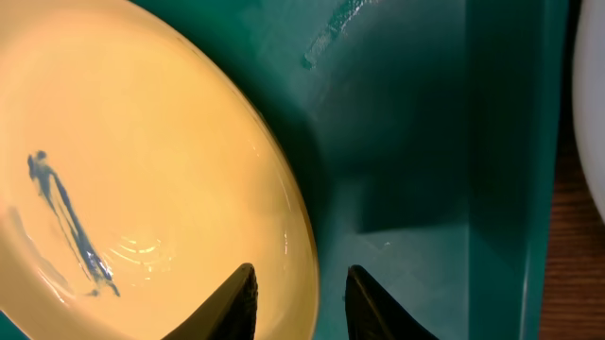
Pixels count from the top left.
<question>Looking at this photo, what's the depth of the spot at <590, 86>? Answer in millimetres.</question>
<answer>66 mm</answer>
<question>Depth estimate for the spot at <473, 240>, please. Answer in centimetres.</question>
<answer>10.1 cm</answer>
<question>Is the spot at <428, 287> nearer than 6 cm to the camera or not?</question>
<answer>no</answer>
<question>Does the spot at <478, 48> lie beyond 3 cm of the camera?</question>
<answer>yes</answer>
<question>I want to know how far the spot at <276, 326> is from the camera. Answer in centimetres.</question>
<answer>13.3 cm</answer>
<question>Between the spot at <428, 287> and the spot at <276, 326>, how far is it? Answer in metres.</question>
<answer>0.066 m</answer>
